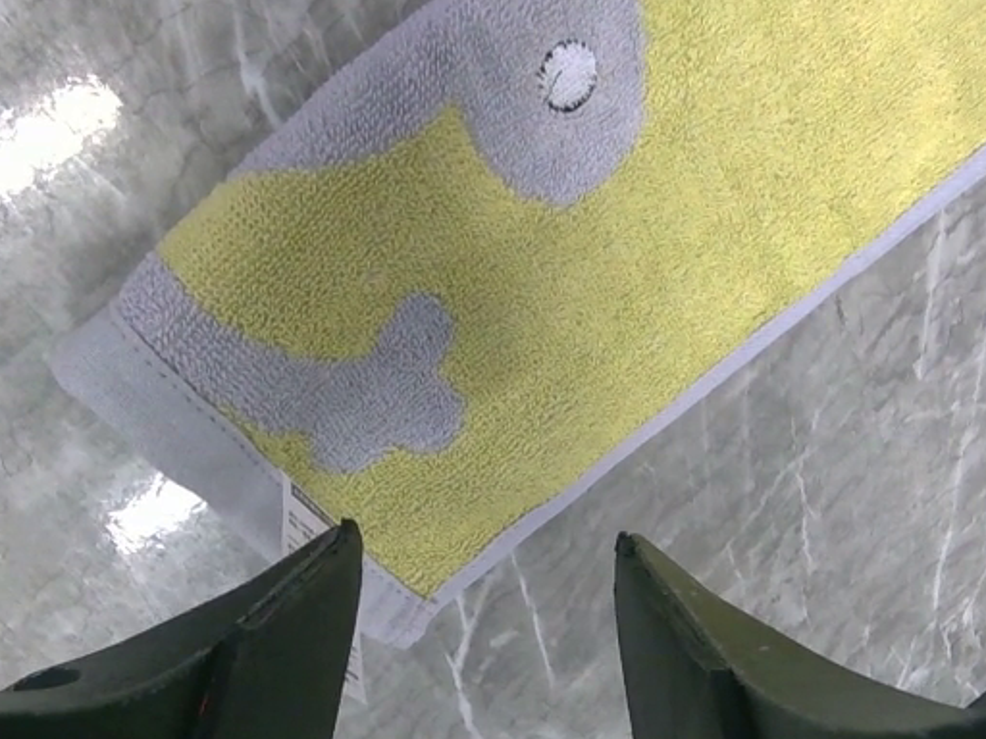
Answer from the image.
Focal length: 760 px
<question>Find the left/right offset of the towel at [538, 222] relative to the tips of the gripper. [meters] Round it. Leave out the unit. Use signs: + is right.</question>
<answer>+0.01</answer>
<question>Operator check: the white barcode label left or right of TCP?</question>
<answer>left</answer>
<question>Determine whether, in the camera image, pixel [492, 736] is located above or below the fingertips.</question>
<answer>Below</answer>
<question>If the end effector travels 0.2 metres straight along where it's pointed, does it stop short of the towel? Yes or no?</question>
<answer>No</answer>
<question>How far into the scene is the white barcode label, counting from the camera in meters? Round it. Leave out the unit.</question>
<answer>0.19</answer>
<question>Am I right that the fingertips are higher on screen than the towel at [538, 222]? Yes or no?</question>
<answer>No</answer>
